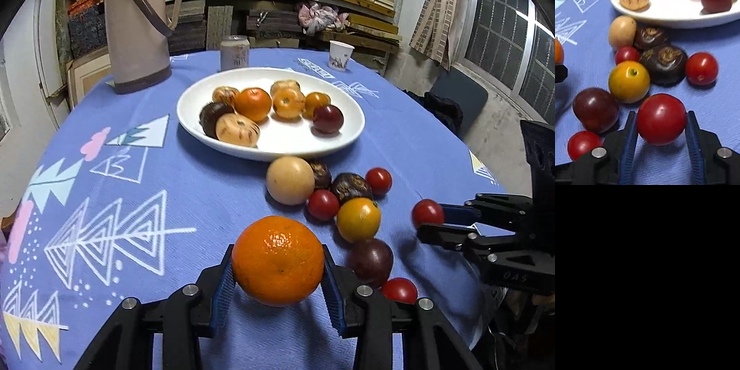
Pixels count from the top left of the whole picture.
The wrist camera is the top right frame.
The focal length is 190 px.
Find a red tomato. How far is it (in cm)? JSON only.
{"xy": [661, 118], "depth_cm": 10.7}
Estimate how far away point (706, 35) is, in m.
0.220
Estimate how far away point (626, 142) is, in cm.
8.9
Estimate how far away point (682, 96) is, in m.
0.172
